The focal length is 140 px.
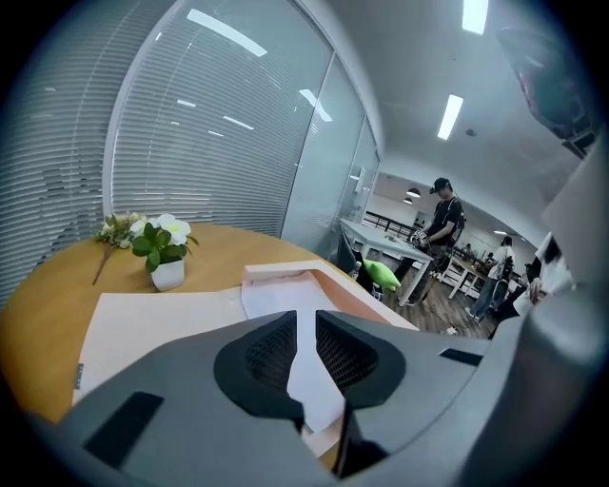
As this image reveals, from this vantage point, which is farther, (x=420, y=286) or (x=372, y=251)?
(x=372, y=251)

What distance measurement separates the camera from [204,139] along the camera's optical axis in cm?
49.6

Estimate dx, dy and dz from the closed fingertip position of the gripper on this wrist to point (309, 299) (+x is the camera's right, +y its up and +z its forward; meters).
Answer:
(0.004, -0.075, 0.205)

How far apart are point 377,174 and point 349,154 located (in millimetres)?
2338

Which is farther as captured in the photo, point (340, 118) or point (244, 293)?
point (340, 118)

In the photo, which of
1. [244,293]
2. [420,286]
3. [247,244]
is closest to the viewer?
[244,293]

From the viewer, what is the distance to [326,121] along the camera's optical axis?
3.514 feet

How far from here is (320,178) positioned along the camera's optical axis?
138.3 centimetres

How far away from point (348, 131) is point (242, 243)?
179.9 cm

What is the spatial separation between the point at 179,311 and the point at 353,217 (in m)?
3.162

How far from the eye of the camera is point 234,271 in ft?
1.116

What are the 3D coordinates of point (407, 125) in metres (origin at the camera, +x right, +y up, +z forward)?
(2.691, 3.081, 2.612)

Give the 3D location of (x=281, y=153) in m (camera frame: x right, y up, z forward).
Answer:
(-0.159, 0.617, 0.889)

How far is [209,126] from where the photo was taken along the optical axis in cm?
48.2

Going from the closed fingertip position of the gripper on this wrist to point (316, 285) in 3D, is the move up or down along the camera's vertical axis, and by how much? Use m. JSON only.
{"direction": "down", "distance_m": 0.055}

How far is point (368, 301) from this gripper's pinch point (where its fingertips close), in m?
0.220

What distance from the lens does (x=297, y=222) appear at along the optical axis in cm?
137.2

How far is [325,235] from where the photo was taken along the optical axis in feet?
6.812

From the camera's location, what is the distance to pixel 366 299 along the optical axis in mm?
281

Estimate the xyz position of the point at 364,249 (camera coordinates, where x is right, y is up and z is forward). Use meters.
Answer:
(0.545, -0.059, 1.233)

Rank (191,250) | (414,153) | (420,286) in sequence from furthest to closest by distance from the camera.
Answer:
1. (414,153)
2. (420,286)
3. (191,250)

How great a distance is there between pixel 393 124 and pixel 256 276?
480.2cm

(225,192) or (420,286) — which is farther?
(420,286)

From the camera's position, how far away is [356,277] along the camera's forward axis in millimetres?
972

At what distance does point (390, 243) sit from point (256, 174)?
1.341 m

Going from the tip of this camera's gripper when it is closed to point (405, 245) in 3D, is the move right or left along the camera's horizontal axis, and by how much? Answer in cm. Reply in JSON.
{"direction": "right", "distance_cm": 119.9}

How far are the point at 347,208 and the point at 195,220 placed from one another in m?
2.289
